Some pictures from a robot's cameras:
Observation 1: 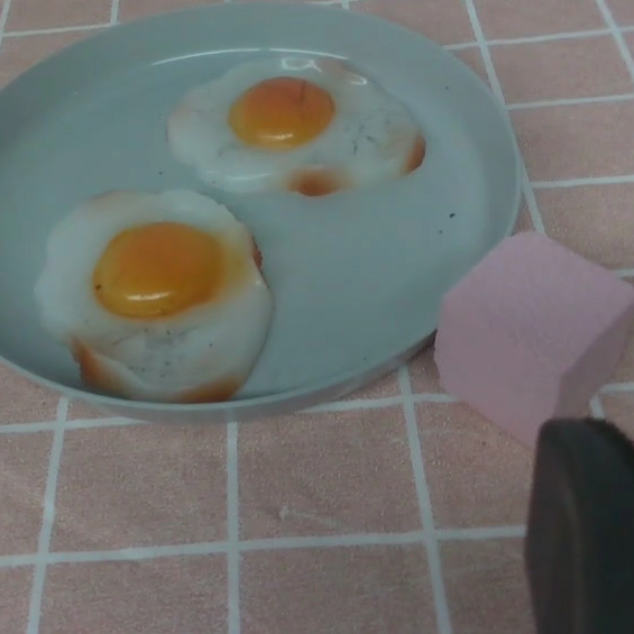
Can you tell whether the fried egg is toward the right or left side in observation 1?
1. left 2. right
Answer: 1
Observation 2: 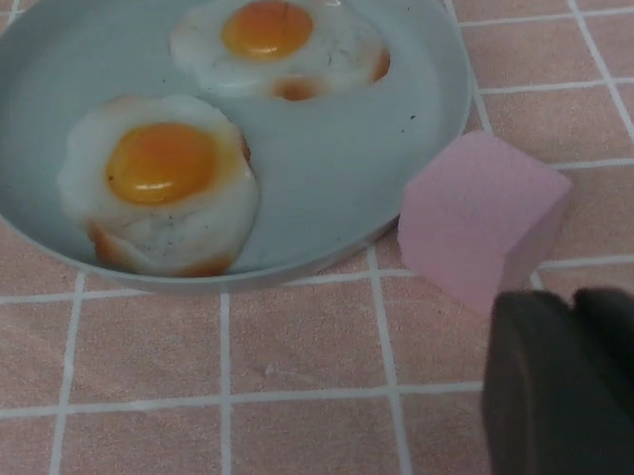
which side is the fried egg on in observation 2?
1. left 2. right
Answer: 1
